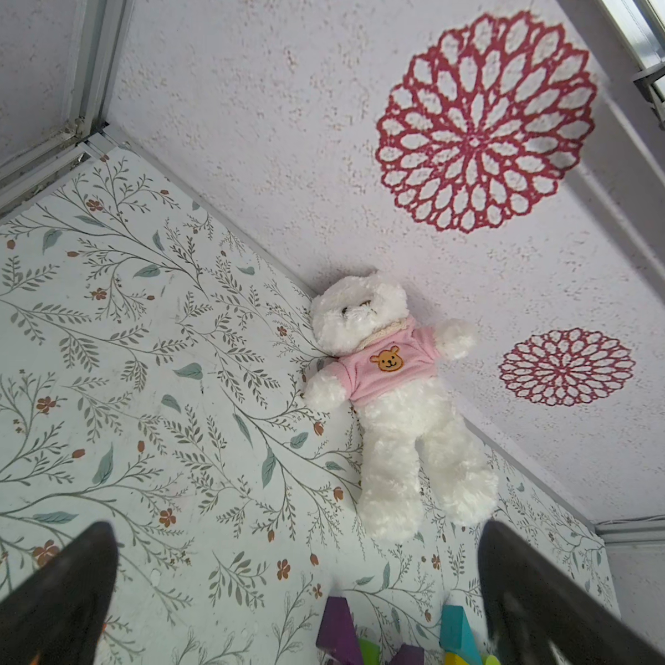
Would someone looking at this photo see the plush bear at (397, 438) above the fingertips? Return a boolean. True
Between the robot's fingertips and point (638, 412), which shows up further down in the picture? The robot's fingertips
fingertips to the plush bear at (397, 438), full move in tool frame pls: Right by 11.1 cm, down by 22.0 cm, forward by 27.6 cm
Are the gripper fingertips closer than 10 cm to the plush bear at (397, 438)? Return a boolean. False
